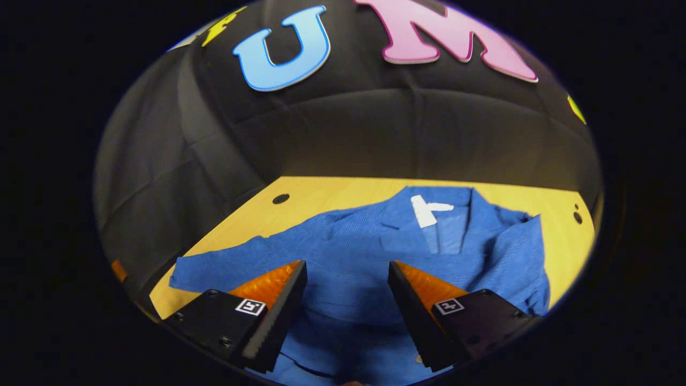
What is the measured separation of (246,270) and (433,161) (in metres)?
0.458

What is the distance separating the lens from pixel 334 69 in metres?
0.270

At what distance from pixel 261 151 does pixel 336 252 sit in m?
0.496

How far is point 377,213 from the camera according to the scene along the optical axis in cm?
31.2

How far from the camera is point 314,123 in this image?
394 millimetres

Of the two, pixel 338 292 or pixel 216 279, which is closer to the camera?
pixel 338 292

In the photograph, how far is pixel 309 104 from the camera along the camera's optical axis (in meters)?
0.354

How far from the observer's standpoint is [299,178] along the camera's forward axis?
0.560 meters

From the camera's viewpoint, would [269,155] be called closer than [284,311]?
No

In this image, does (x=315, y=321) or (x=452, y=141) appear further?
(x=452, y=141)

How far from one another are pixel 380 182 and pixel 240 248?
0.372m

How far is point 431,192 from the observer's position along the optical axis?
0.322 meters

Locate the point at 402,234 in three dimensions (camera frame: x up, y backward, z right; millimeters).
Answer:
(-66, -256, 94)

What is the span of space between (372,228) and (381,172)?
0.211 meters

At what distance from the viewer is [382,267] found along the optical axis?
207 millimetres

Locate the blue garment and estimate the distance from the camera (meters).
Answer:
(369, 251), 0.237 meters

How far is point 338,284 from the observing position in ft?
0.628

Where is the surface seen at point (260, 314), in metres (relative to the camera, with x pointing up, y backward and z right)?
(-0.066, -0.058, -0.041)
